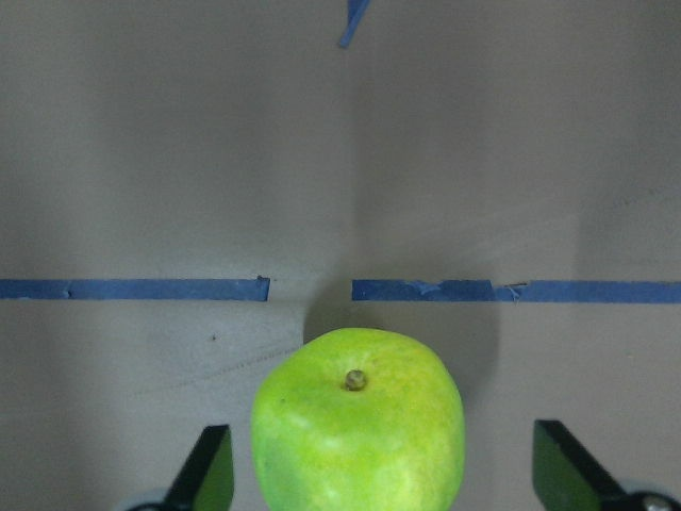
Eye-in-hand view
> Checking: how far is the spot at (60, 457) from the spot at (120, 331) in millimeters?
roughly 86 mm
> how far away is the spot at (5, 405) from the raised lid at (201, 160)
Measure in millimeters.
This photo doesn't show any raised lid.
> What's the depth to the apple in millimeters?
158 mm from the camera.
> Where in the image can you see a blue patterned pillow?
This image doesn't seem to have a blue patterned pillow in it.
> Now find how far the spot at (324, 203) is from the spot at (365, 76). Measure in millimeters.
~52 mm
